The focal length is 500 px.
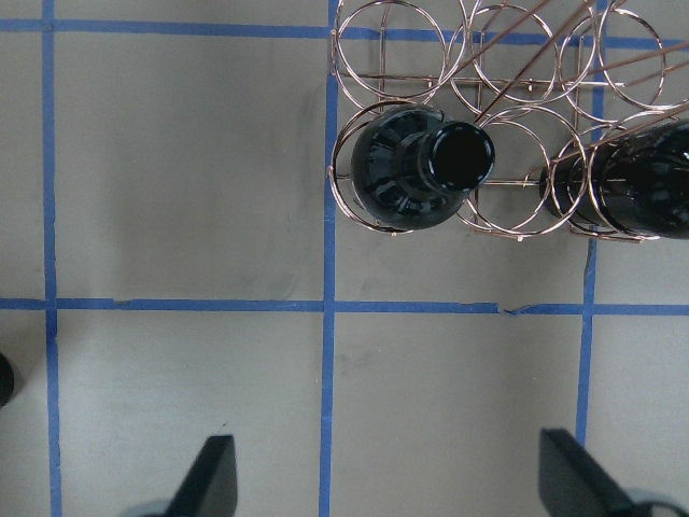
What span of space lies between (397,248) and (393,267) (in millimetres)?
18

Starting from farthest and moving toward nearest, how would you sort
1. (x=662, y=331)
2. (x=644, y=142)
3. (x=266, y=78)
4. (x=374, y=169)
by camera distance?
(x=662, y=331)
(x=266, y=78)
(x=644, y=142)
(x=374, y=169)

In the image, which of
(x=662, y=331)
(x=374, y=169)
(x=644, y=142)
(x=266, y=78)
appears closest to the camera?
(x=374, y=169)

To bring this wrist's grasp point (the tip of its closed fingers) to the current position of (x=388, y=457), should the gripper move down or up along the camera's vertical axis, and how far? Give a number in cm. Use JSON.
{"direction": "down", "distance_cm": 12.6}

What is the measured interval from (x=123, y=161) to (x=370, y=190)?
0.261 m

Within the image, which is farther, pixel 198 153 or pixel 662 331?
pixel 662 331

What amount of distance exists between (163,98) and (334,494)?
1.271ft

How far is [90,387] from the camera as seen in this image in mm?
448

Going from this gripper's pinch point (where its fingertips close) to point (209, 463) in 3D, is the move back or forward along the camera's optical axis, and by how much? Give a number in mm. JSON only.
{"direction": "back", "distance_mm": 35}

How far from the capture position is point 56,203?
434mm

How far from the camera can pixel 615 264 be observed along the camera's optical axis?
458 mm

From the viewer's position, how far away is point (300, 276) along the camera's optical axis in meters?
0.448

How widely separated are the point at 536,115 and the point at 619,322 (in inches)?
8.07

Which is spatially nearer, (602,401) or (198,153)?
(198,153)

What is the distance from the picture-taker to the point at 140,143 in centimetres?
43.3

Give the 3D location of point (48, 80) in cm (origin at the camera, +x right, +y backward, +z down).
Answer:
(-25.5, -42.6, -15.3)

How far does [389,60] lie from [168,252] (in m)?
0.256

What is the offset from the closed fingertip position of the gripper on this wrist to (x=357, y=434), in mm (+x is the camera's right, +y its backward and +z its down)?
(-1, -301, 104)

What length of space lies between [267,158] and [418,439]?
290 mm

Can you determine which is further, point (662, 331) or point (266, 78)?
point (662, 331)

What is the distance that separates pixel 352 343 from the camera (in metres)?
0.454

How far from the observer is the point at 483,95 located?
1.448ft

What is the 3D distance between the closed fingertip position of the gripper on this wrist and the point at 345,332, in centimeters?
29.3

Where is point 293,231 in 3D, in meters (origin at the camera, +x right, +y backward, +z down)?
(-0.047, -0.444, -0.024)

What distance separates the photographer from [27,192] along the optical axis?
43.2 cm

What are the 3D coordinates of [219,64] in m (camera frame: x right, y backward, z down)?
(-0.110, -0.431, -0.167)

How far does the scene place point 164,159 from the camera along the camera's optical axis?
17.13 inches
